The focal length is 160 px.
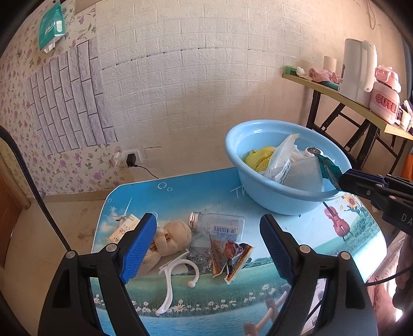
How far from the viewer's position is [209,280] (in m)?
0.18

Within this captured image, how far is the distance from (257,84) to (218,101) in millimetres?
212

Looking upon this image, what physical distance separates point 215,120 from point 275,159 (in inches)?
25.29

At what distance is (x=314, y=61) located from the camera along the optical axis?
56.1 cm

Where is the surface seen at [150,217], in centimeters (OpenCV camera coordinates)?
(-4.2, 3.2, 10.7)

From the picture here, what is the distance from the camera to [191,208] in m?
0.28

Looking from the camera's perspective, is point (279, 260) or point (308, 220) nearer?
point (279, 260)

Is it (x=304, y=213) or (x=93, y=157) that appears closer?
(x=304, y=213)

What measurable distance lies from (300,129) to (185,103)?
536 mm

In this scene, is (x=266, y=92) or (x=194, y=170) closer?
(x=266, y=92)

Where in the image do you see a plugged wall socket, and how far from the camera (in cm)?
(132, 157), 78.9 cm

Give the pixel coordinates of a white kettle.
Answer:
[358, 72]

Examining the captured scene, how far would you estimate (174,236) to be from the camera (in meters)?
0.19

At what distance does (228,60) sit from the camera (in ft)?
1.89

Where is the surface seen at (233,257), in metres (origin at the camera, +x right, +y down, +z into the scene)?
(0.032, 0.104, 0.174)

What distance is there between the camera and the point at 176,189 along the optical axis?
12.73 inches

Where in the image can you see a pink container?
[386, 103]

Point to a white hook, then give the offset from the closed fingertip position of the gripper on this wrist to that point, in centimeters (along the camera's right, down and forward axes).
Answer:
(170,282), offset (-4.9, 11.0, 3.9)

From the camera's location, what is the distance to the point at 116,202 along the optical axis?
0.30 metres

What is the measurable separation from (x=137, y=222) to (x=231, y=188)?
0.623ft

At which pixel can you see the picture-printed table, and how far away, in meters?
(309, 240), 0.207 meters

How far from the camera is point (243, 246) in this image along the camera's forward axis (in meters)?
0.20

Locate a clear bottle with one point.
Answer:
[219, 226]
